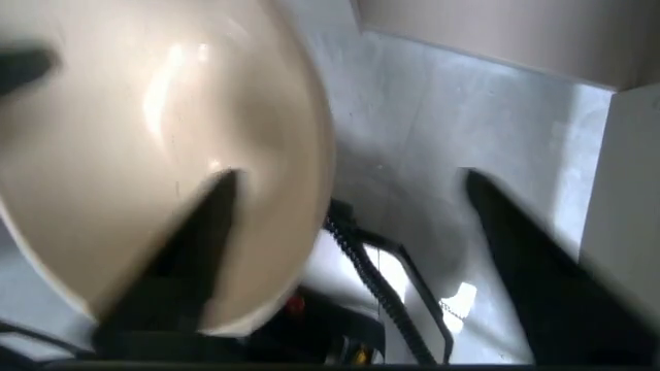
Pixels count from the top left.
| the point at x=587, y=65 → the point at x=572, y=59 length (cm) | 2.0 |
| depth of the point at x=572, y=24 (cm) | 45.1 |
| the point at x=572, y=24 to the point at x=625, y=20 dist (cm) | 5.9 |
